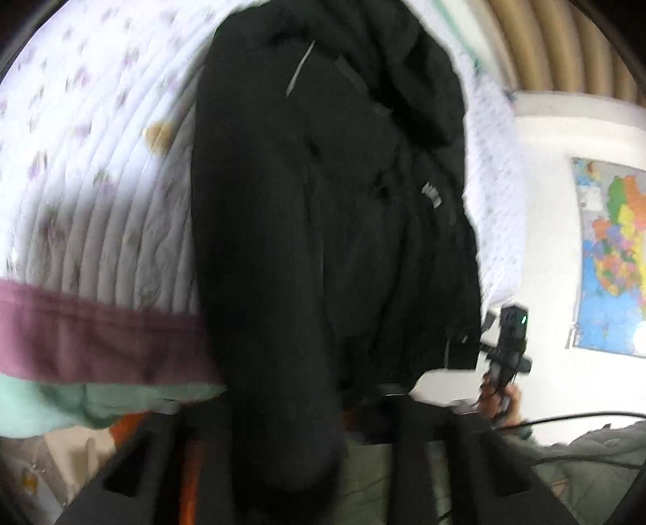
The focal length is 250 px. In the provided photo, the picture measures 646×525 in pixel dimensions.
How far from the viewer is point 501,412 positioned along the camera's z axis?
1.126ft

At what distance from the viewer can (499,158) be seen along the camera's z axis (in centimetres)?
64.7

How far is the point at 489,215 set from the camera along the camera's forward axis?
0.656 metres

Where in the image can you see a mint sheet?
(49, 408)

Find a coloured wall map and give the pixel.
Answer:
[614, 259]

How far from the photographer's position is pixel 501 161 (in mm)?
653

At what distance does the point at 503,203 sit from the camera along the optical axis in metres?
0.687

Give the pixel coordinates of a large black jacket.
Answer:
(323, 210)

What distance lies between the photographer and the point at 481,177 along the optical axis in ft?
1.979

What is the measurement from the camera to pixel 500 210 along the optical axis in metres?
0.683

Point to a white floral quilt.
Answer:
[93,170]

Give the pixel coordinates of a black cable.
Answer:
(582, 416)
